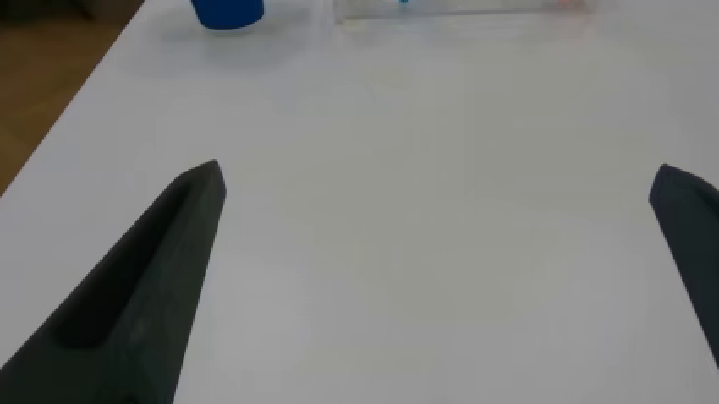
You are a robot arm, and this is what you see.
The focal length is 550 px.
Which has the larger depth value, the spot at [58, 65] or the spot at [432, 63]?
The spot at [58, 65] is the farther one.
Work out which of the spot at [362, 345] and the spot at [281, 229] is closer to the camera.
Should be the spot at [362, 345].
Checking: how far is the spot at [68, 2] from my camera right now (inches)?
That's 89.4 inches.
Of the two, the spot at [230, 298] and the spot at [327, 87], which is closest to the camera?
The spot at [230, 298] is the nearer one.
Next, the distance between the spot at [432, 63] and the spot at [230, 298]. Give it in inches.
It's about 10.0 inches.
